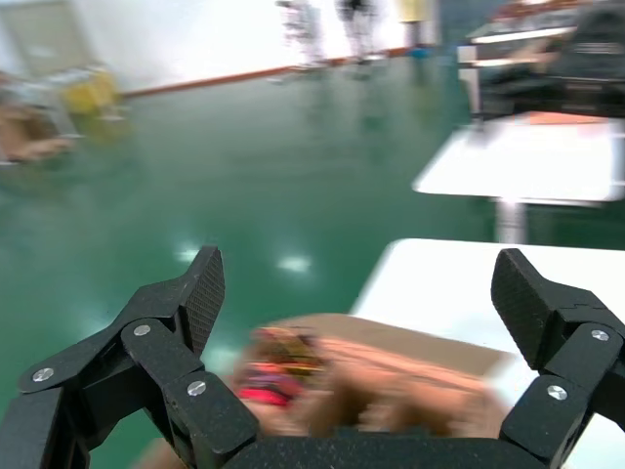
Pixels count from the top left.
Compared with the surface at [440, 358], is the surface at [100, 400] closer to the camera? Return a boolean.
True
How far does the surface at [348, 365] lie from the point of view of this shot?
18.1 inches.
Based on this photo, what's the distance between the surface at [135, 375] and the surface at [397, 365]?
Best guess: 14.2 inches.
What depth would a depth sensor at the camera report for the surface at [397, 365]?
I'd estimate 16.8 inches.
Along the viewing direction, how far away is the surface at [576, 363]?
It's about 3.6 inches away.
